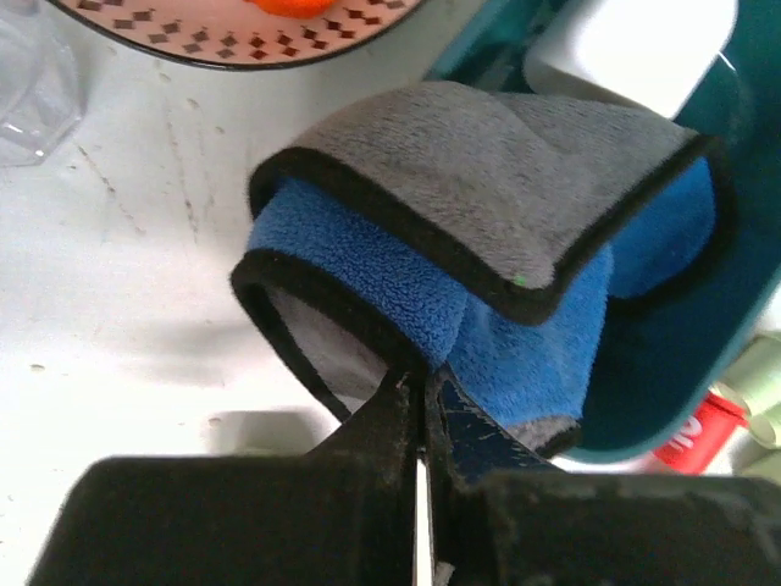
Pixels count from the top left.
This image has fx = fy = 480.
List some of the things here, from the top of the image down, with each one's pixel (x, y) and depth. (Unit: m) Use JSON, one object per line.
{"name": "checkered plate", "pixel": [208, 33], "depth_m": 0.183}
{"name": "white plastic container", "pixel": [653, 55], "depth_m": 0.198}
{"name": "clear plastic cup", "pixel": [39, 99], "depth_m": 0.155}
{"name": "teal plastic bin", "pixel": [652, 371], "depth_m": 0.210}
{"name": "red can", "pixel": [707, 431], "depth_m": 0.234}

